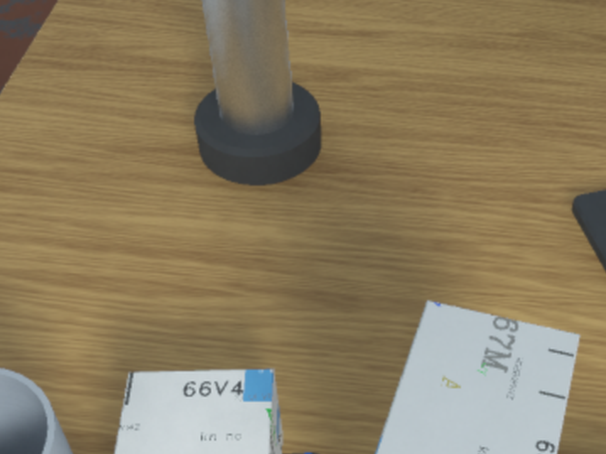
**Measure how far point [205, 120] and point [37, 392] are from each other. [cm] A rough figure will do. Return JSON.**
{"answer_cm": 29}

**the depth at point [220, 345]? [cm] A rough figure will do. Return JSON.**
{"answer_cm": 61}

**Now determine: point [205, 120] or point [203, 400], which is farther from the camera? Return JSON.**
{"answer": "point [205, 120]"}

